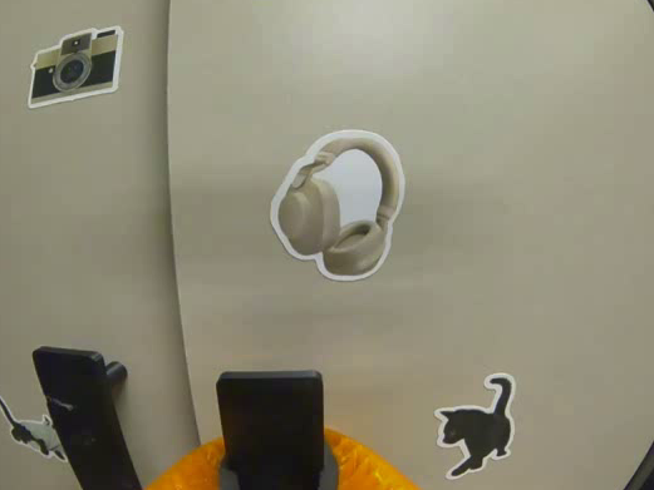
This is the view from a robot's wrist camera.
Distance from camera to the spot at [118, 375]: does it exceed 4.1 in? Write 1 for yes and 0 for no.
1
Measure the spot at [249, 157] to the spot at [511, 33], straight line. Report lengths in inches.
I'd say 4.6 in.
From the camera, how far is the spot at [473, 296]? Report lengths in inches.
Its depth is about 5.1 in.
